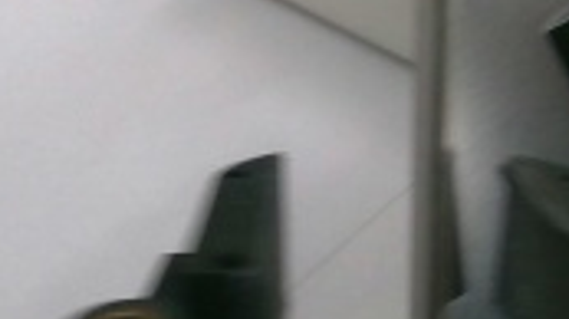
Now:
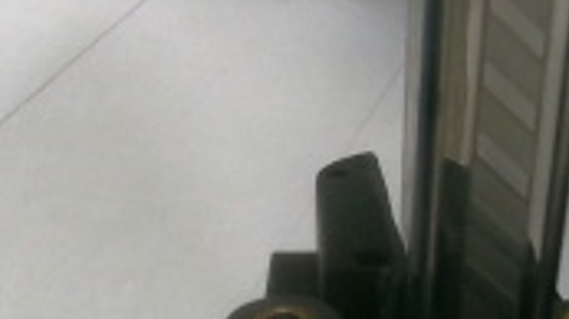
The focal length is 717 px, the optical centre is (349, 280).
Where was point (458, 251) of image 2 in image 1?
moved
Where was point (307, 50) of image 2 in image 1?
hidden
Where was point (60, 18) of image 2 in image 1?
[355, 189]
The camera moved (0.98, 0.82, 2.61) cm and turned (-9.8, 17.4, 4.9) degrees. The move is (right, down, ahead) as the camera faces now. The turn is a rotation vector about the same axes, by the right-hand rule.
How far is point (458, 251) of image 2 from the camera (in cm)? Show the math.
In image 1: it moved, so can't triangulate
Depth by eye ≈ 7.3 cm
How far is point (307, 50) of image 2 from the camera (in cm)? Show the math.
In image 1: hidden, so can't triangulate
Depth by eye ≈ 26.9 cm
